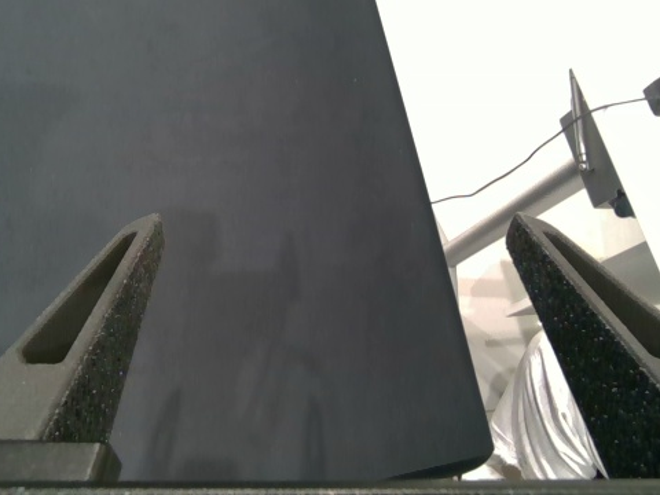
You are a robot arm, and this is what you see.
- depth to the spot at [241, 278]: 37.7 cm.
- farther item, the spot at [396, 428] vs the spot at [563, 315]: The spot at [396, 428].
- the spot at [107, 344] camera range: 8.5 cm.
- depth at the spot at [25, 50]: 38.4 cm.
